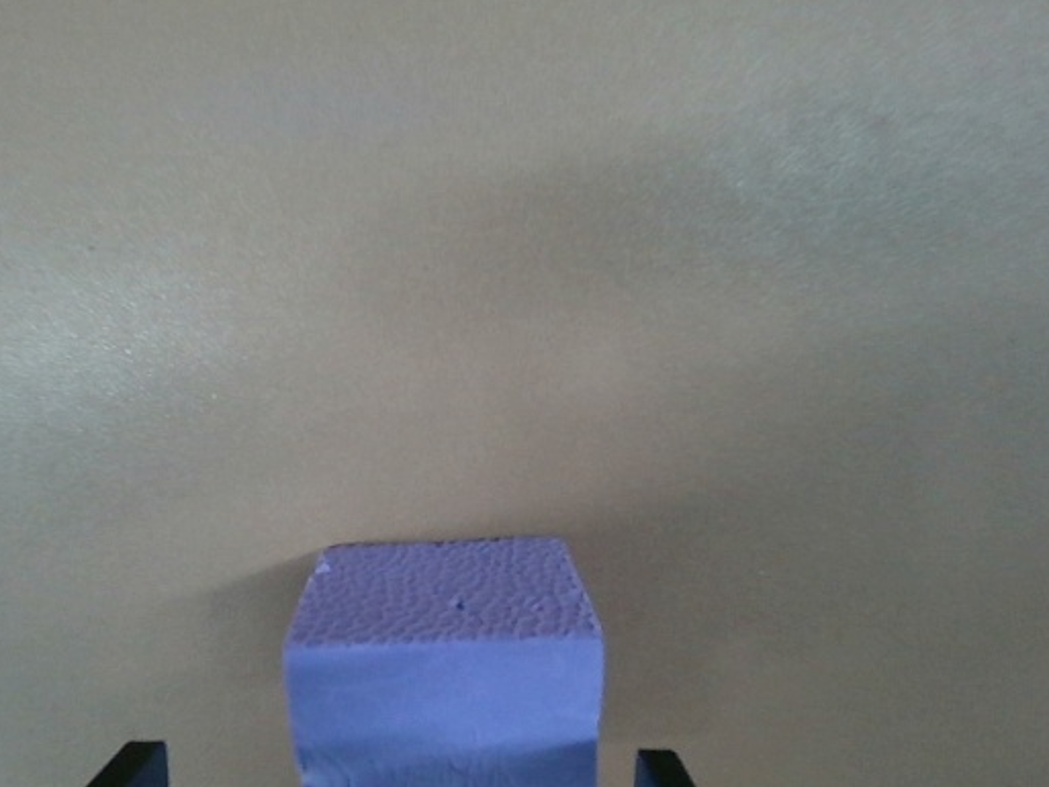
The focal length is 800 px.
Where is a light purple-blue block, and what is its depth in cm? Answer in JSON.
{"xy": [442, 659], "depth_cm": 14.3}
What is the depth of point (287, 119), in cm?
17.1
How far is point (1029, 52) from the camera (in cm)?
16.8
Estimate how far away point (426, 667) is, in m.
0.144
